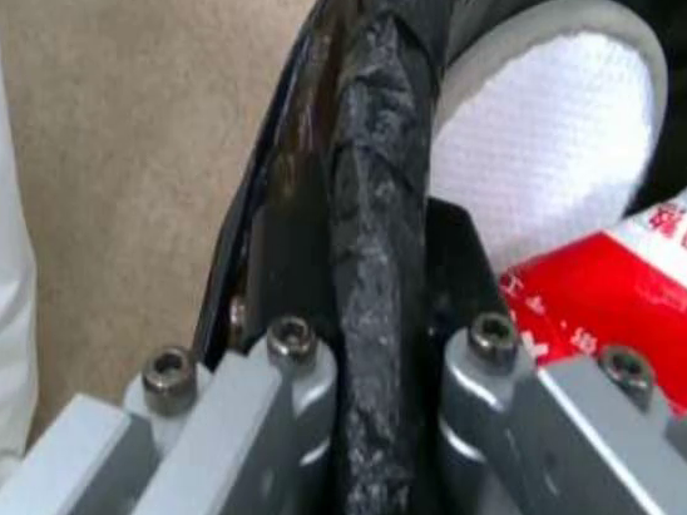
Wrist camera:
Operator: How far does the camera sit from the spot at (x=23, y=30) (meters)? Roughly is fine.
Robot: 0.64m, roughly.
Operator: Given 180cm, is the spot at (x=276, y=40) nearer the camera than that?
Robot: yep
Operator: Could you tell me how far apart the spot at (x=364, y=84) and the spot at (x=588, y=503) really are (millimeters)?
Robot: 57mm or so.
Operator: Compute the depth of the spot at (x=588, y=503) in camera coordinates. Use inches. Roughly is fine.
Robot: Looks like 3in.
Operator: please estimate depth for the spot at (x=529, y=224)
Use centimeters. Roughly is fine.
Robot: Roughly 20cm from the viewpoint.
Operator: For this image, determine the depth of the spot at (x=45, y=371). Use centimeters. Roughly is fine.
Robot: Approximately 49cm.
